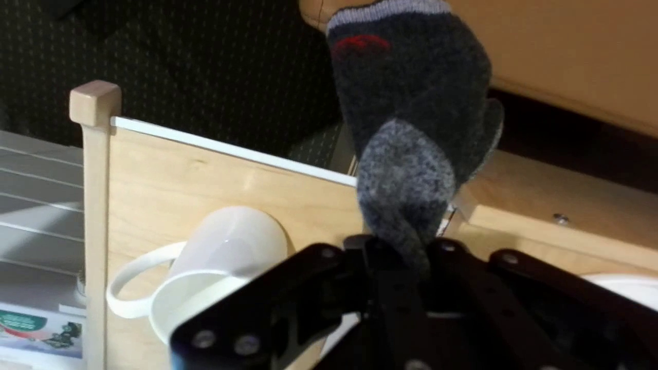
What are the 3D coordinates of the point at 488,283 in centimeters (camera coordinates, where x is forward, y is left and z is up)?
(10.0, -4.2, -2.6)

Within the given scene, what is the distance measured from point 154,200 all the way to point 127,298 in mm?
130

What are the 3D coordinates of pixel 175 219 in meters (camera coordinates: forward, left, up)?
(0.346, 0.143, -0.030)

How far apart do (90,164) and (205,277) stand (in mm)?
136

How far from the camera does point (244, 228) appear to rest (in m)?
0.308

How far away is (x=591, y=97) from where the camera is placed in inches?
11.55

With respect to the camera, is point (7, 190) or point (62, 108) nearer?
point (7, 190)

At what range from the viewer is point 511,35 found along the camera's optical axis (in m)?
0.272

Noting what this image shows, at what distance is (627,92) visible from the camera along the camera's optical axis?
291 mm

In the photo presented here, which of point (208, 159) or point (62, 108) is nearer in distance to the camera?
point (208, 159)

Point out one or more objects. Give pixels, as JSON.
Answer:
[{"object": "sock", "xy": [410, 77]}]

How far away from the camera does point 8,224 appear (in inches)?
25.24

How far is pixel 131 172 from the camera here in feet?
1.060

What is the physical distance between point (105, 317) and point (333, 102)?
744 mm

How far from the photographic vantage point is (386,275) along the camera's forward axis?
0.336 ft

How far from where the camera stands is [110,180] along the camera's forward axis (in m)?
0.326

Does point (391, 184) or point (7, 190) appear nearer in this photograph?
point (391, 184)

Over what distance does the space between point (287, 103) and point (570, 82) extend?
0.790 meters
